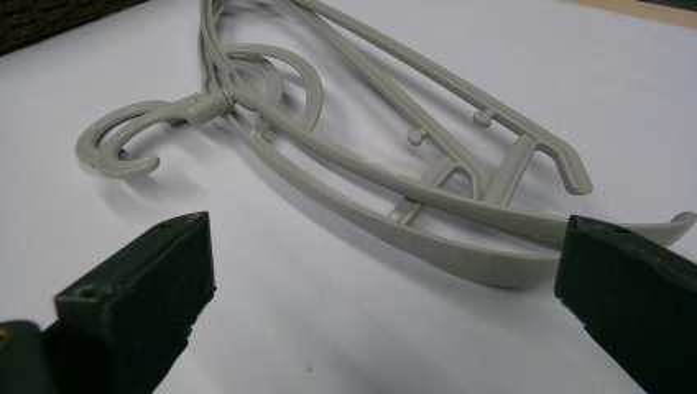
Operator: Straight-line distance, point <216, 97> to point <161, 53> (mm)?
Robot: 140 mm.
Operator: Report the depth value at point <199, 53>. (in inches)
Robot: 11.7 in.
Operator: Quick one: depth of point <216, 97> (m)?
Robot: 0.212 m.
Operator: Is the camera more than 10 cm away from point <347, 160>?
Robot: Yes.
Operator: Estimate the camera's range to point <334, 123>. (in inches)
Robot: 9.3 in.
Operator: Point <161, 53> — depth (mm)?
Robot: 306 mm.
